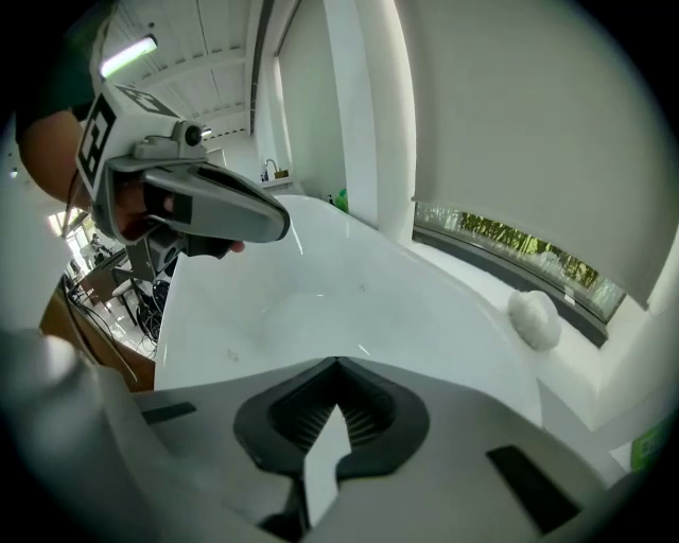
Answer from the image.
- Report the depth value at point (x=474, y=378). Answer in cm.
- about 17.8 centimeters
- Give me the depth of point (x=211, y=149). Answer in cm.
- about 303.7 centimeters
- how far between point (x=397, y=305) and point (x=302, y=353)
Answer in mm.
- about 426 millimeters
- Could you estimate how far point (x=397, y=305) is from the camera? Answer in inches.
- about 16.3 inches
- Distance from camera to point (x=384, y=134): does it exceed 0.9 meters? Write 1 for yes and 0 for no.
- 0
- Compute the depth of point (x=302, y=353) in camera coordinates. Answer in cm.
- about 59.8 centimeters
